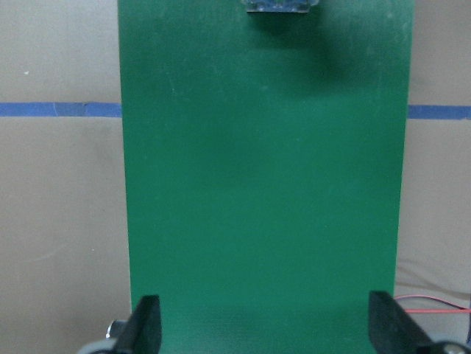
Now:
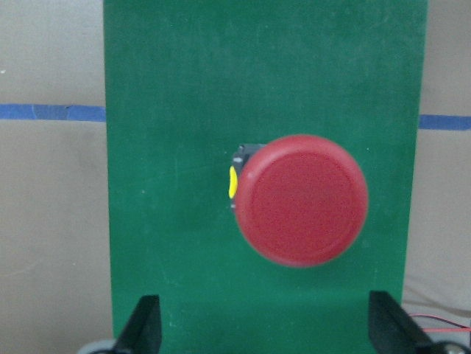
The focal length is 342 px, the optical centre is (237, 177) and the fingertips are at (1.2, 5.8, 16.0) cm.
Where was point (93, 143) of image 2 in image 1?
[110, 137]
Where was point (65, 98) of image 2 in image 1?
[84, 96]
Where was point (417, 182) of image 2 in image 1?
[411, 171]
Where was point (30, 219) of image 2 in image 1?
[52, 208]
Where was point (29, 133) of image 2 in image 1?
[51, 128]
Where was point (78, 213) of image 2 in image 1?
[96, 202]
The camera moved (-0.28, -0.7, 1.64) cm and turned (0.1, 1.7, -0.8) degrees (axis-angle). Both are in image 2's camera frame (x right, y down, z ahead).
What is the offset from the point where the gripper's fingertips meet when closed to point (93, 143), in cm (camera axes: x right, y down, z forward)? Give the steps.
In image 1: (110, 137)
Lens distortion: small
With the camera's turn undone = (110, 137) rotated by (-0.1, -1.7, 0.8) degrees = (99, 135)
Shift in y = 135 - 143 = -8 px, too small to triangulate
Estimated depth ≈ 23.3 cm
Right of the camera = (x - centre x) * depth / focal length = (93 - 237) * 23.3 / 342 = -9.8 cm
Down from the camera = (y - centre y) * depth / focal length = (143 - 177) * 23.3 / 342 = -2.3 cm
Offset = (right, down, depth) - fingertips = (-9.8, -2.3, 23.3) - (1.2, 5.8, 16.0) = (-11.0, -8.1, 7.3) cm
Is that point where the fingertips would close? no
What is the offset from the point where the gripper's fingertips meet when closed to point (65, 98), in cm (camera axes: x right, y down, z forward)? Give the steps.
In image 1: (84, 96)
Lens distortion: small
With the camera's turn undone = (84, 96) rotated by (-0.1, -1.7, 0.8) degrees = (73, 93)
Shift in x = 73 - 65 = 8 px, too small to triangulate
Estimated depth ≈ 22.8 cm
Right of the camera = (x - centre x) * depth / focal length = (65 - 237) * 22.8 / 342 = -11.5 cm
Down from the camera = (y - centre y) * depth / focal length = (98 - 177) * 22.8 / 342 = -5.3 cm
Offset = (right, down, depth) - fingertips = (-11.5, -5.3, 22.8) - (1.2, 5.8, 16.0) = (-12.7, -11.1, 6.8) cm
Is that point where the fingertips would close? no
